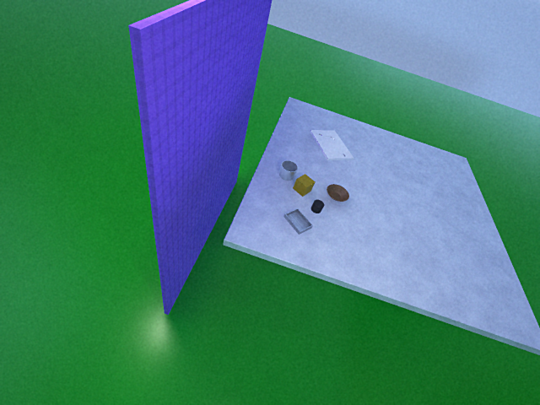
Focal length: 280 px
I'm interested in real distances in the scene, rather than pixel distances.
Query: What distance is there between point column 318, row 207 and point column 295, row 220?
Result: 9.3 cm.
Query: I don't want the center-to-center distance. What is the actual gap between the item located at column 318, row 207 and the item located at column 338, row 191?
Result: 5.6 cm.
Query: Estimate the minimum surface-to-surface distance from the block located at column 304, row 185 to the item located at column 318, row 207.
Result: 4.9 cm.
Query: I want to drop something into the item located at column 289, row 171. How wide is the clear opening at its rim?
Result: 6.0 cm.
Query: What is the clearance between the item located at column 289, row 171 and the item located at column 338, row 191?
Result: 12.7 cm.
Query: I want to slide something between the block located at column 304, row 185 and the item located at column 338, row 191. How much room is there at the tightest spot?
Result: 5.3 cm.
